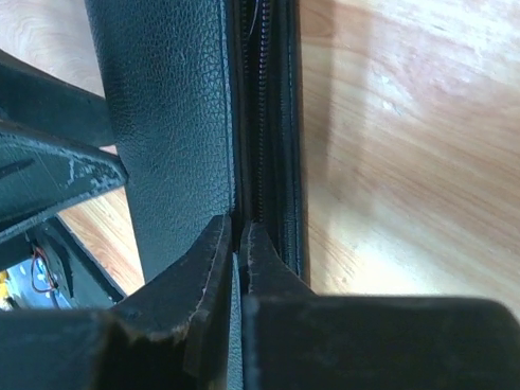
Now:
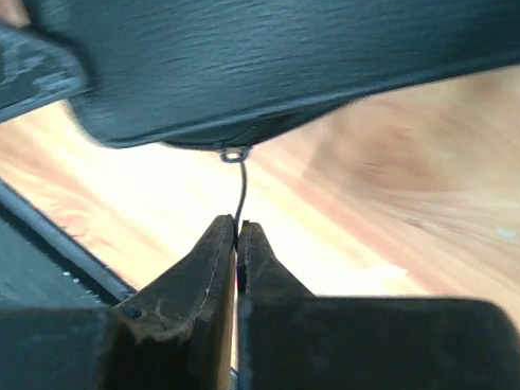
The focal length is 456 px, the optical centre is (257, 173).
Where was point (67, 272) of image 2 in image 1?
[110, 297]
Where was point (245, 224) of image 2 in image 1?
moved
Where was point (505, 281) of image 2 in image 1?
hidden
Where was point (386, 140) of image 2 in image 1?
hidden
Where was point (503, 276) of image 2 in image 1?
hidden
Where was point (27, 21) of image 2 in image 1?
moved
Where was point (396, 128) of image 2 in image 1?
hidden
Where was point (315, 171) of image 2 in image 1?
hidden
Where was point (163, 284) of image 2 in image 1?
on the gripper
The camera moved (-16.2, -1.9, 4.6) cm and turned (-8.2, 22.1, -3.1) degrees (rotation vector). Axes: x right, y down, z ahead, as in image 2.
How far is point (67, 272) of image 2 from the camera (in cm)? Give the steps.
Same point in image 1: (110, 297)
Lens distortion: small
Corrected for the turn = (110, 297) rotated by (8.2, -22.1, 3.1) degrees = (-123, 234)
Shift in x = -123 − 67 = -190 px
Pixels from centre = -123 − 257 = -380 px
Depth = (focal length × move right − pixels from centre × move ahead) / shift = (456 × (-16.2) − (-380) × 4.6) / (-190) = (-7387.2 − (-1748)) / (-190) = -5639.2 / (-190) = 29.7 cm
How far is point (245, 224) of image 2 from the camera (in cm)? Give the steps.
Same point in image 1: it moved, so can't triangulate
Estimated depth ≈ 13.7 cm
